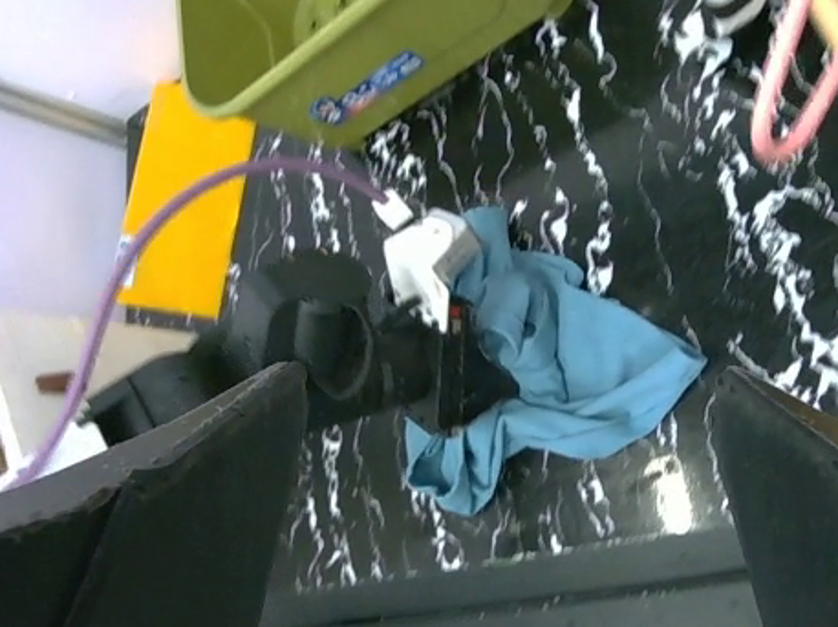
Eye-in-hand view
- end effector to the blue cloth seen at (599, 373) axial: 22.2 cm
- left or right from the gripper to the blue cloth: Right
